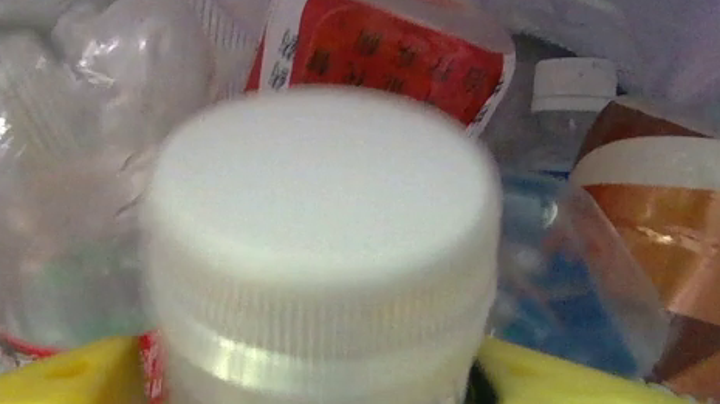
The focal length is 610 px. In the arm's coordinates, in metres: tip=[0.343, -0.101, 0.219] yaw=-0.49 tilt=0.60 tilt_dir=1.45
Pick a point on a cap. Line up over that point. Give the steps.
Cap: at (321, 219)
Spot straight below the gripper: (295, 369)
Offset right in the image ≈ 0.010 m
Offset up in the image ≈ 0.024 m
Image right, in the arm's axes = (cos(yaw), sin(yaw)) = (cos(-0.49), sin(-0.49)) = (0.882, -0.471)
Image up, in the arm's axes = (-sin(yaw), cos(yaw)) = (0.471, 0.882)
Move = offset right × image right + offset up × image up = 0.010 × (0.882, -0.471) + 0.024 × (0.471, 0.882) = (0.020, 0.016) m
Target = tip + move = (0.343, -0.101) + (0.020, 0.016) = (0.363, -0.085) m
Distance to move = √(0.020² + 0.016²) = 0.026 m
Lined up already (within 0.02 m)? 0.026 ≥ 0.02, so no
